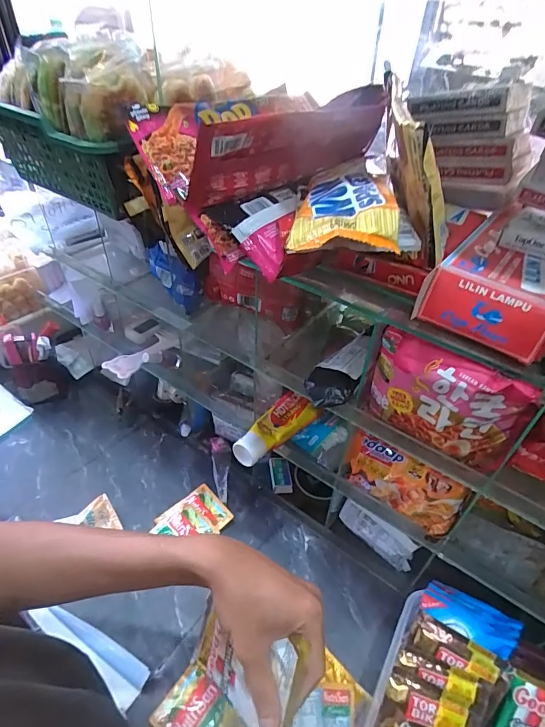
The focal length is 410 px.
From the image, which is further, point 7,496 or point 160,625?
point 7,496

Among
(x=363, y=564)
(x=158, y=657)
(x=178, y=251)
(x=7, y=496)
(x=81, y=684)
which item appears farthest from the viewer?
(x=7, y=496)

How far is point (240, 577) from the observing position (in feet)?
1.08

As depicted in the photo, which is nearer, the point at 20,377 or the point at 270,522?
the point at 270,522

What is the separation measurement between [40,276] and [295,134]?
1.985 feet

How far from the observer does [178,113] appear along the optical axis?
407 millimetres

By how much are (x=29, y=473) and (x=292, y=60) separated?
793 mm

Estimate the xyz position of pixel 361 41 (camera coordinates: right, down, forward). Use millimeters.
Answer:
(162, -580, 762)

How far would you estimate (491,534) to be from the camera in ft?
1.64

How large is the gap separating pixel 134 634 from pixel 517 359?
501mm

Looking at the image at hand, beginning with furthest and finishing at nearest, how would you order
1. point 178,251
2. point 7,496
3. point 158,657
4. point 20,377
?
point 20,377 > point 7,496 > point 158,657 > point 178,251

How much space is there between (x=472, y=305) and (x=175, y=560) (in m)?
0.31

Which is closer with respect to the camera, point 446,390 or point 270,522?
point 446,390

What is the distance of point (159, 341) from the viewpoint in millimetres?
666

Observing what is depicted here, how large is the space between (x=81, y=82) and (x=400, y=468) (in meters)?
0.47

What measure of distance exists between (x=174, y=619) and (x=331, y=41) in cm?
90.0

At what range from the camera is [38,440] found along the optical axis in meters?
0.67

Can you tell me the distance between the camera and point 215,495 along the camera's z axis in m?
0.60

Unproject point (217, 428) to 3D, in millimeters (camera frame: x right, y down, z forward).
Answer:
(-91, 109, 668)

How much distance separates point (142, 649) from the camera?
0.46 meters

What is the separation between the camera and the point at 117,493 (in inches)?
23.82

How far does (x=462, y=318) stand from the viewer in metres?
0.30

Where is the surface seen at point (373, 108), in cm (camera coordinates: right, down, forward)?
(10.0, -25.0, 41.2)
